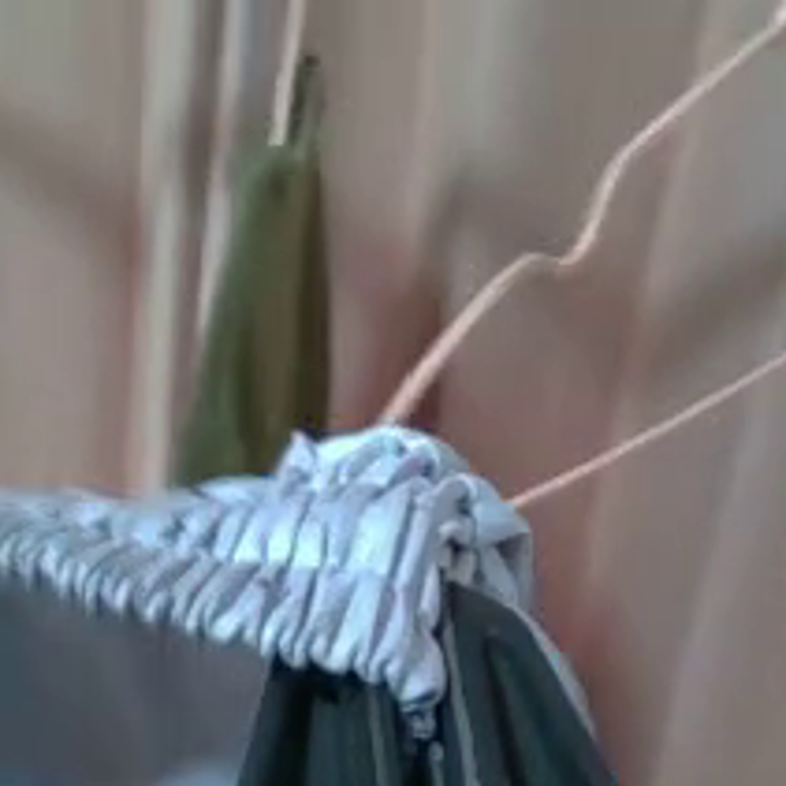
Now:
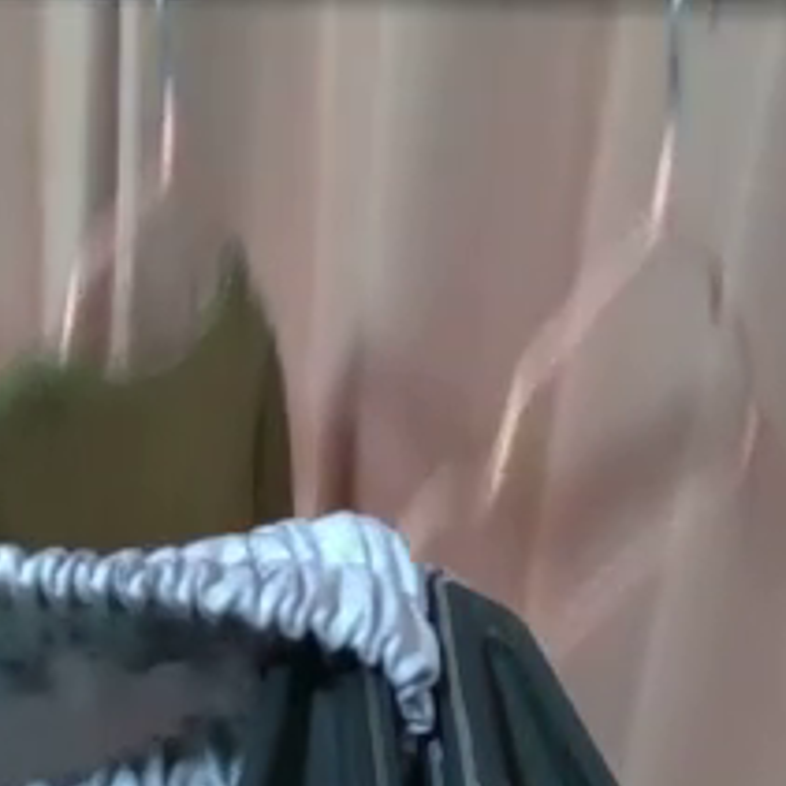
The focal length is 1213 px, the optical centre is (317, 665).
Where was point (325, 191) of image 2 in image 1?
out of view
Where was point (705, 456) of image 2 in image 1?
out of view
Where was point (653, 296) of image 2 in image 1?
[765, 112]
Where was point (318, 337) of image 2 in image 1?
[421, 152]
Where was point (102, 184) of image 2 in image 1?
out of view
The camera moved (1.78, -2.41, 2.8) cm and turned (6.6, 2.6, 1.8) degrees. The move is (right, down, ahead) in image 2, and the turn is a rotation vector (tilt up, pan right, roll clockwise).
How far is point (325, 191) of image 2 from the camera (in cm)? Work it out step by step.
Same point in image 1: out of view, so can't triangulate
Depth by eye ~ 62.4 cm
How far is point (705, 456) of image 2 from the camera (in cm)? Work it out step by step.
Same point in image 1: out of view, so can't triangulate
Depth by eye ~ 58.9 cm
